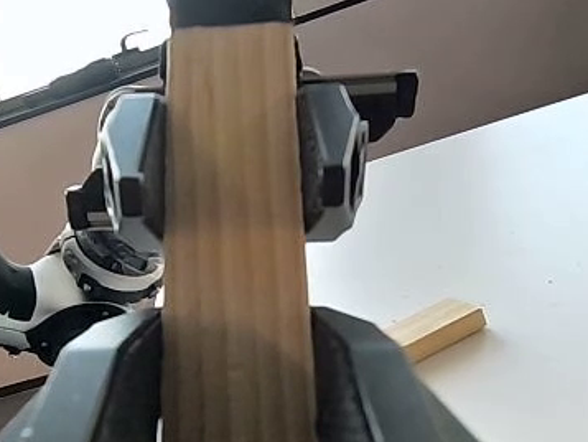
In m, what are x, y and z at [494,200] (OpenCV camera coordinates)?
(0.239, -0.022, 0.626)

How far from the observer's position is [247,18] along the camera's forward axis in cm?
12.2

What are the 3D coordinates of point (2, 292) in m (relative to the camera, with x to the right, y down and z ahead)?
(-0.213, 0.052, 0.349)

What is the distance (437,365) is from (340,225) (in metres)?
0.326

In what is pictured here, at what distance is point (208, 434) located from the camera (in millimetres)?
85

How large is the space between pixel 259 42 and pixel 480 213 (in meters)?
0.535

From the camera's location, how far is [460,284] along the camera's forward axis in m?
0.484

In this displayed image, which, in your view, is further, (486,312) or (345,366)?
(486,312)

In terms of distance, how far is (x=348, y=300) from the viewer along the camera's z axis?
1.659ft

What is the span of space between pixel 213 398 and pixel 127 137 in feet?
0.180

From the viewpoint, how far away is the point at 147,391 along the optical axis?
0.260 feet

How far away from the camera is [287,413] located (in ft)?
0.285

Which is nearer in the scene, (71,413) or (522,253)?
(71,413)

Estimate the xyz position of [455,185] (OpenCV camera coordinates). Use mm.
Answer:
(214, -44, 696)

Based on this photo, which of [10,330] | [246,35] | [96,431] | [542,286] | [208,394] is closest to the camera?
[96,431]

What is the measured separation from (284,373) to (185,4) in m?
0.087

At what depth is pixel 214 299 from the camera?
94 mm

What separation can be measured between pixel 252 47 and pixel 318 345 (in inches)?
2.71

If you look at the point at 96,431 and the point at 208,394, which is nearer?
the point at 96,431

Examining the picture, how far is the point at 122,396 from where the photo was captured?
67 millimetres

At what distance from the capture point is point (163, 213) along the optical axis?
10.5 cm

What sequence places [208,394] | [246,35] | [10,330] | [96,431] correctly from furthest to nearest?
[10,330], [246,35], [208,394], [96,431]

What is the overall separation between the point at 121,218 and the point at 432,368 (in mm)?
348
